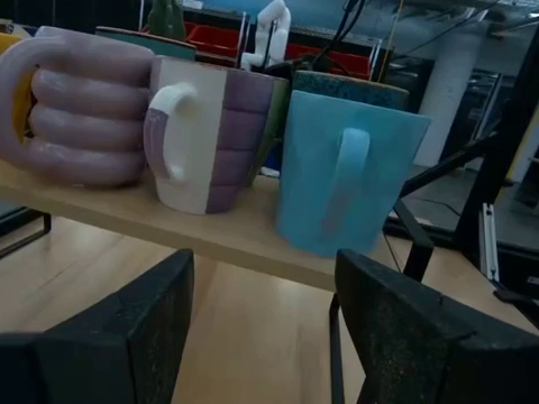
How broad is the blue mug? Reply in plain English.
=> To grasp the blue mug, the gripper must open about 7.5 cm.
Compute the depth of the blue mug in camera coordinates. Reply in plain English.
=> Judging by eye, the blue mug is 18.7 cm from the camera.
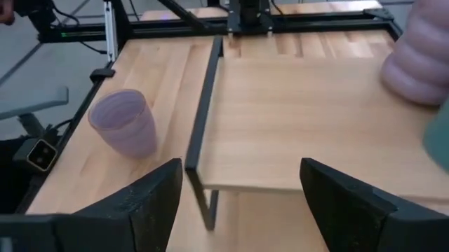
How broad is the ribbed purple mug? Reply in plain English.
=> To grasp the ribbed purple mug, the gripper must open about 8.0 cm.
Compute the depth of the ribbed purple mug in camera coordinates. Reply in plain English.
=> Judging by eye, the ribbed purple mug is 39.5 cm from the camera.
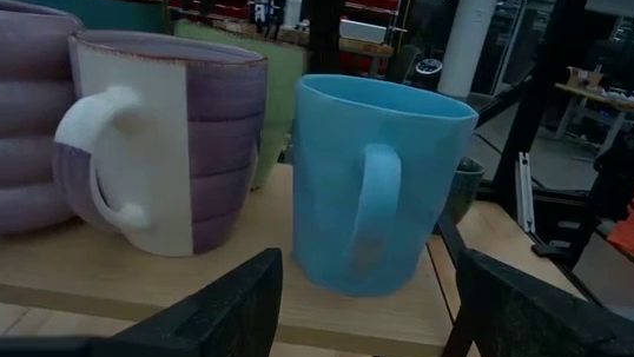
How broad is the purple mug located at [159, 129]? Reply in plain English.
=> To grasp the purple mug located at [159, 129], the gripper must open about 8.5 cm.
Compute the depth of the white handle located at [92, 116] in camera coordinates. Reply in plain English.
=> Judging by eye, the white handle located at [92, 116] is 13.6 cm from the camera.
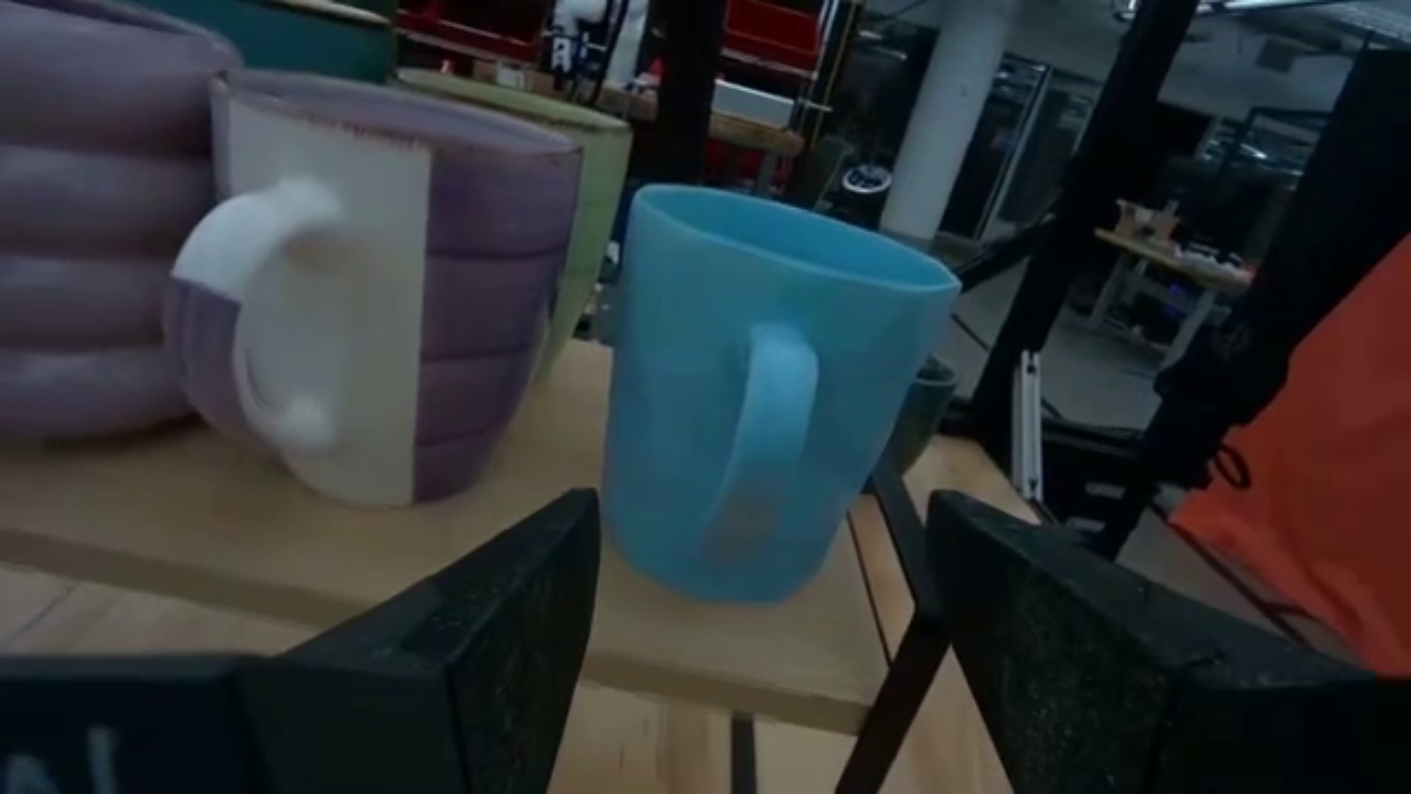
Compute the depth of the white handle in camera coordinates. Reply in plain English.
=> Judging by eye, the white handle is 13.3 cm from the camera.
